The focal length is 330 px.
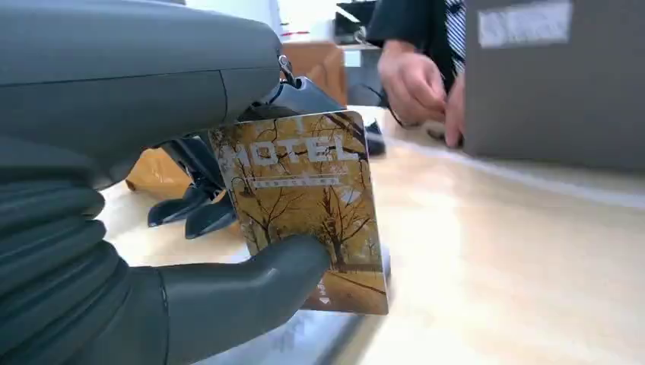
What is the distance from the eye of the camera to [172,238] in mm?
284

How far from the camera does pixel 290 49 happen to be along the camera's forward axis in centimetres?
36.1

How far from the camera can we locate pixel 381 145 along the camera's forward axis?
42.4 centimetres

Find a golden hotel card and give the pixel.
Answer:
(303, 205)
